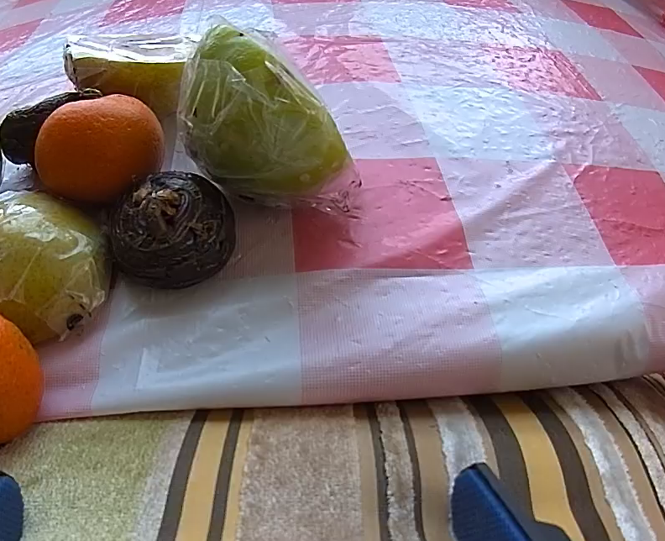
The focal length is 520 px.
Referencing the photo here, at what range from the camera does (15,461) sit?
0.356ft

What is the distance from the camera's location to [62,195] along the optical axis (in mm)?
155

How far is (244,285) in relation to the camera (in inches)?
6.07

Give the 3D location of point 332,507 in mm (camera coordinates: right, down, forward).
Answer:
(1, 50, 103)

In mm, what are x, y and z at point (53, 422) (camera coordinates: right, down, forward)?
(-76, 41, 122)

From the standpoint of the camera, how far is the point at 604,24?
1.073 ft

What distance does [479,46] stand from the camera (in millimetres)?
268

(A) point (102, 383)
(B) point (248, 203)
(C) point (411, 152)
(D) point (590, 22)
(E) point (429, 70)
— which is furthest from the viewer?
(D) point (590, 22)

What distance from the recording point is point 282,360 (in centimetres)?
13.7

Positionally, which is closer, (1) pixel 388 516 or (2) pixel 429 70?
(1) pixel 388 516

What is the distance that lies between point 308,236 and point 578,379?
9.7 cm

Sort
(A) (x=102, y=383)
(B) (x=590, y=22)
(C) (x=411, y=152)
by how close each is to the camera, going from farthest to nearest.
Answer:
(B) (x=590, y=22) > (C) (x=411, y=152) > (A) (x=102, y=383)

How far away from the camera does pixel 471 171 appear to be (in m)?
0.193

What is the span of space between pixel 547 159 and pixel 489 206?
0.048 metres

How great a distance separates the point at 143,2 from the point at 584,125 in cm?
29.4

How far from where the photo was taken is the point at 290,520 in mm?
99

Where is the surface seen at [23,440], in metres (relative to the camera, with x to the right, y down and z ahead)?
(-0.082, 0.045, 0.115)

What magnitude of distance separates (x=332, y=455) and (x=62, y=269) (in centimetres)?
9.2

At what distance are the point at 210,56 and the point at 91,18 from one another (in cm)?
24.1

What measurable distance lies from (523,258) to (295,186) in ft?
0.259

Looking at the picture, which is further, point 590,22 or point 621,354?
point 590,22

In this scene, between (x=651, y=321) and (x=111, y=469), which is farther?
(x=651, y=321)

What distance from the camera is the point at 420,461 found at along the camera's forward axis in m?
0.117
